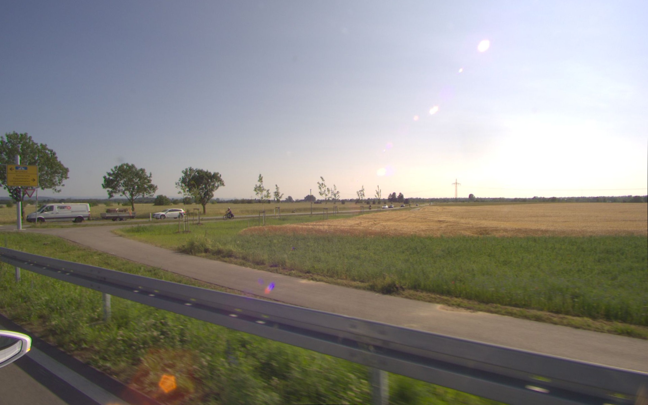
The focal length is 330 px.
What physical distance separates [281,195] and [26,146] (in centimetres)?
3621

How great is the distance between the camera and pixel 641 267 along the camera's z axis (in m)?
15.3

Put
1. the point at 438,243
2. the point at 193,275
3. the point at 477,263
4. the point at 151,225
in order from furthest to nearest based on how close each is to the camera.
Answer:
the point at 151,225 → the point at 438,243 → the point at 477,263 → the point at 193,275

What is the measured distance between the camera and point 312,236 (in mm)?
25293

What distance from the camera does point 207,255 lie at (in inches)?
736

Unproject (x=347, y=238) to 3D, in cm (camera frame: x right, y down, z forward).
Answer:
(174, 221, 2547)

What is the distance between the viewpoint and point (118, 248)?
1972 centimetres

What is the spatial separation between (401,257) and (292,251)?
6183 millimetres

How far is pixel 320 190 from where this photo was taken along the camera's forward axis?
5104 cm

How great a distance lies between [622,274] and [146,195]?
217 ft

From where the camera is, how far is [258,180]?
37.2 metres

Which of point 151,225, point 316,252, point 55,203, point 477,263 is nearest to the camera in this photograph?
point 477,263

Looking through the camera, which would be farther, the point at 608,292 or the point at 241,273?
the point at 241,273

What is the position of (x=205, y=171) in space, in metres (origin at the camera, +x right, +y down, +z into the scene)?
(-25.36, -7.58, 70.69)

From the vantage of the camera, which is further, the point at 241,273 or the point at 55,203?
the point at 55,203

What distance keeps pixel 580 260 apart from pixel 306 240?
1633cm

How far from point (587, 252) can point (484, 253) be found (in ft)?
25.3

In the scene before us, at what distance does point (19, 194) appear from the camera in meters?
48.3

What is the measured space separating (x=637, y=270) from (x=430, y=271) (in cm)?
988

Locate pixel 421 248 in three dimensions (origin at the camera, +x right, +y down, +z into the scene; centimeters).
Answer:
(581, 232, 1990)

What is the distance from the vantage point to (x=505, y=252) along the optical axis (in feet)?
66.9

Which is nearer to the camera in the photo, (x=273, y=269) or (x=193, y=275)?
(x=193, y=275)

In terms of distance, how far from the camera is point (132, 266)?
14.9 meters
